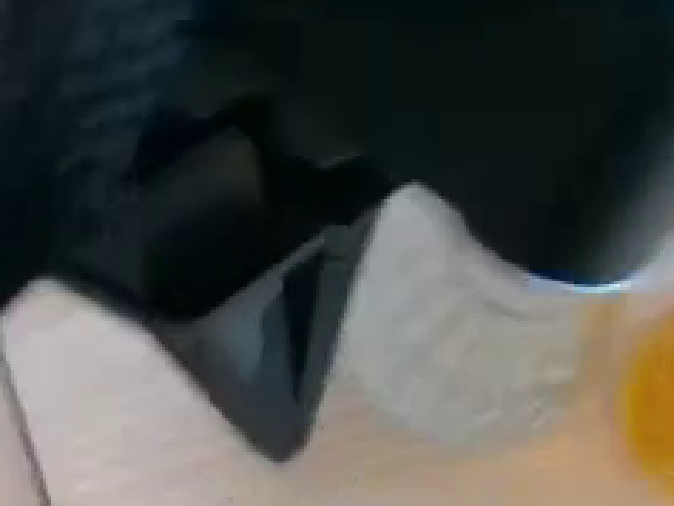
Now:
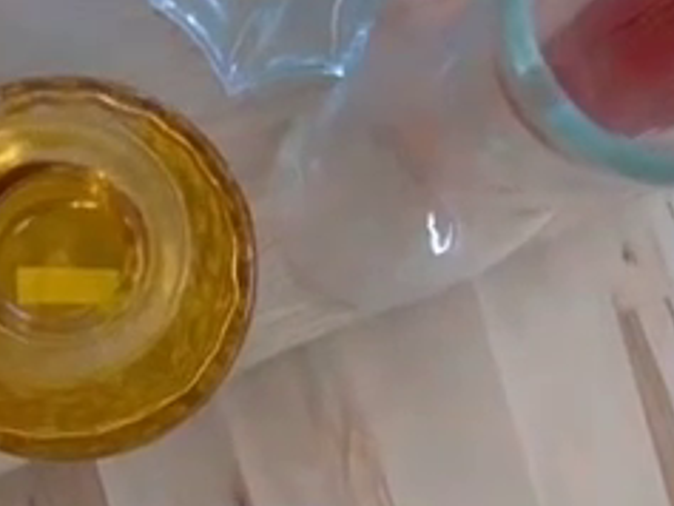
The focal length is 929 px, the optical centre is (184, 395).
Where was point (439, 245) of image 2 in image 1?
out of view
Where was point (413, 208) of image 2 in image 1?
out of view
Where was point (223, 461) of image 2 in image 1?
out of view
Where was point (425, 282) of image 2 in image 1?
out of view
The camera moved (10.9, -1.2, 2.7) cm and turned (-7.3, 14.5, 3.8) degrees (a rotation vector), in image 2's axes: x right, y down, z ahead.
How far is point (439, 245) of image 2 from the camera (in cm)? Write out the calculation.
In image 1: out of view, so can't triangulate
Depth by eye ≈ 26.0 cm
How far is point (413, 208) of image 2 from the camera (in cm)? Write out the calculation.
In image 1: out of view, so can't triangulate
Depth by eye ≈ 25.6 cm
